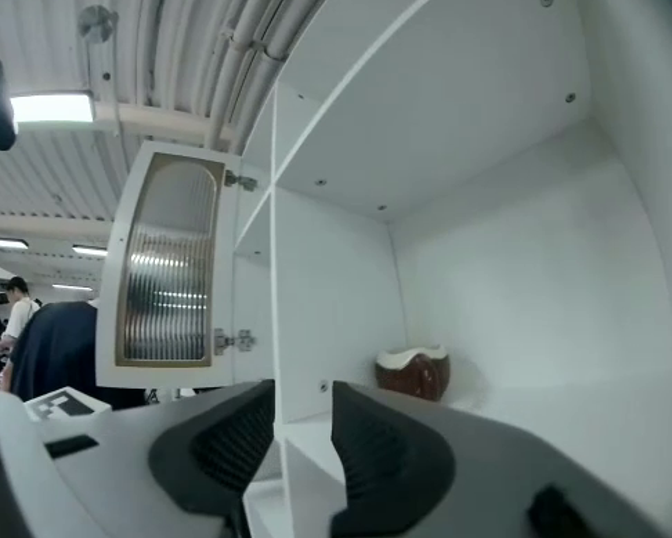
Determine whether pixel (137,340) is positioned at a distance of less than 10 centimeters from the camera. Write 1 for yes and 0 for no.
0
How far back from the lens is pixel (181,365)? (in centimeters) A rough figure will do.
That's 34 centimeters.
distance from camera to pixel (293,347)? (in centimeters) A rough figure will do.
Depth: 22 centimeters.
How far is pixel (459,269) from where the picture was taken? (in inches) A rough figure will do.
12 inches, roughly.
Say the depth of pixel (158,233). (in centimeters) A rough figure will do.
I'd say 39 centimeters.
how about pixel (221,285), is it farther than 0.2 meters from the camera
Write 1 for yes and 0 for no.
1
